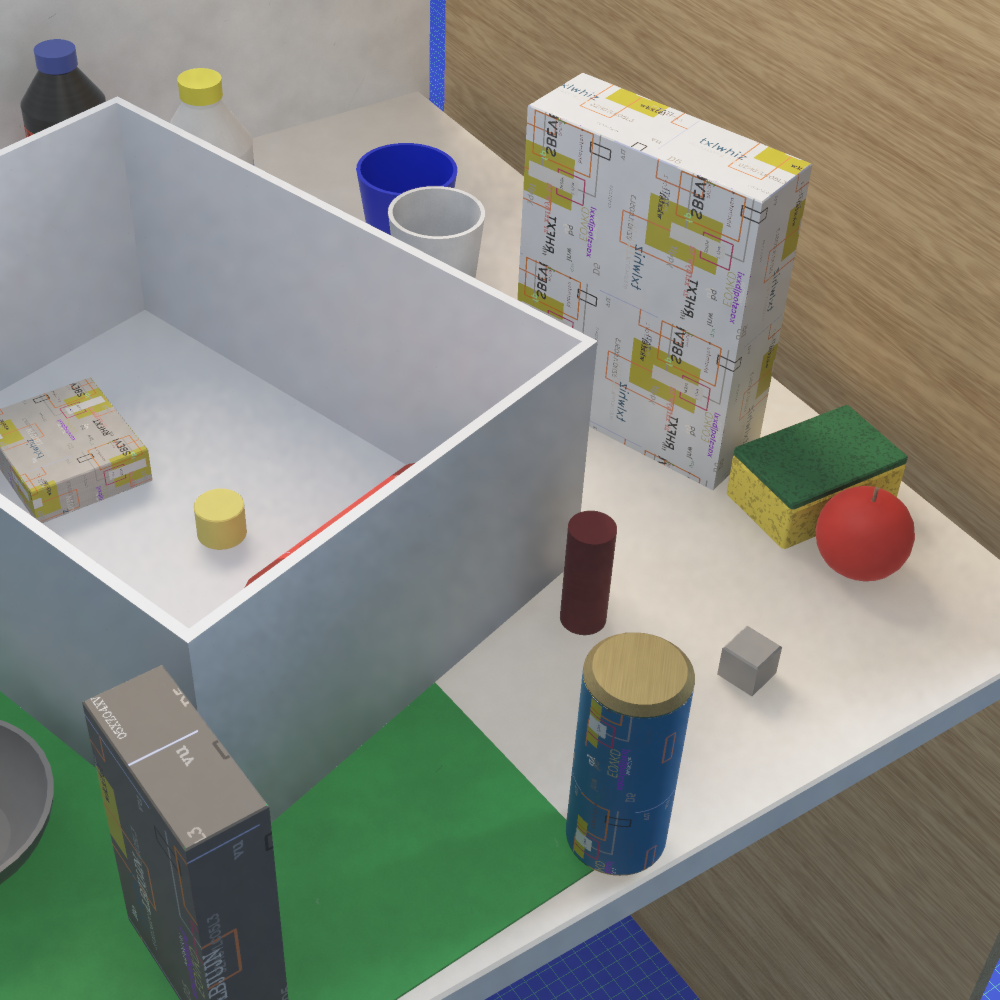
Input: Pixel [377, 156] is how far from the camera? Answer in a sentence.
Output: In this image, the depth of pixel [377, 156] is roughly 1.194 m.
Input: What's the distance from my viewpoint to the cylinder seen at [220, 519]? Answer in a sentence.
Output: The distance from the camera to the cylinder seen at [220, 519] is 0.968 m.
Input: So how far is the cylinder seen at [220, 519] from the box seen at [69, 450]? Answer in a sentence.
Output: As the crow flies, the cylinder seen at [220, 519] to the box seen at [69, 450] is 0.117 m.
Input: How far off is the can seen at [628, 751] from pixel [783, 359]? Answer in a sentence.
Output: Pixel [783, 359] and the can seen at [628, 751] are 0.517 m apart.
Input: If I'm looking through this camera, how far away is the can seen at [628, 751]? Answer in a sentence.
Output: The distance from the camera to the can seen at [628, 751] comes out to 0.750 m.
